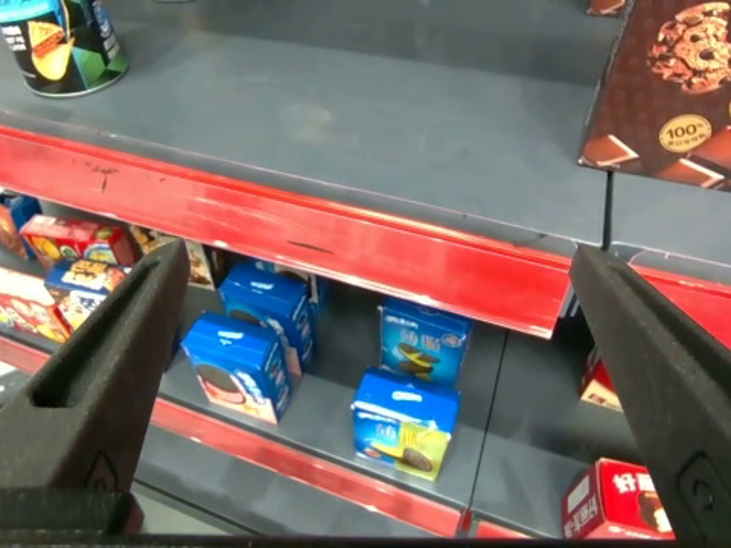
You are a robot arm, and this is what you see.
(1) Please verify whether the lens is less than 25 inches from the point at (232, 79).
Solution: Yes.
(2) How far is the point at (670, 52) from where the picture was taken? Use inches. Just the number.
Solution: 8.4
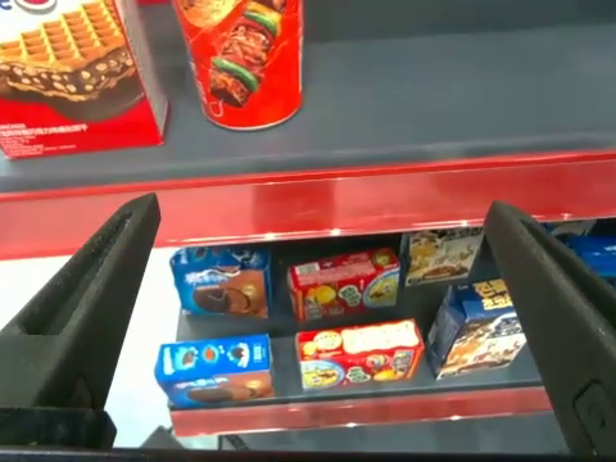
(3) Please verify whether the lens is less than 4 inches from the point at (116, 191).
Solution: No.
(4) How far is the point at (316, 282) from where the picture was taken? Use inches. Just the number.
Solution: 23.4
